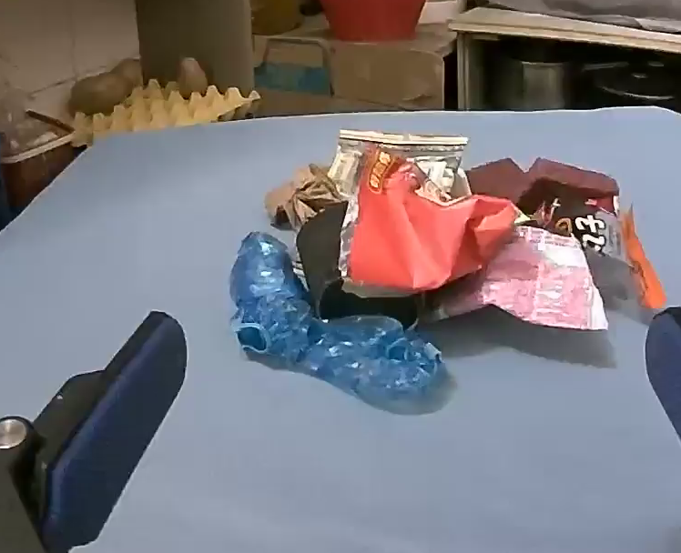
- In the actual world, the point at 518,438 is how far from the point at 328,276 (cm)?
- 12 centimeters
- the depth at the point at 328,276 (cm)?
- 29 centimeters
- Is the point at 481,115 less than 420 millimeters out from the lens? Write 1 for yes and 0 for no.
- 0
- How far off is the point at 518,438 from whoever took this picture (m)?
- 0.24 meters
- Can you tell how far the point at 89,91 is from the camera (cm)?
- 85 centimeters
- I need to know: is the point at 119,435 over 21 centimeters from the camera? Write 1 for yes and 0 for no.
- 0
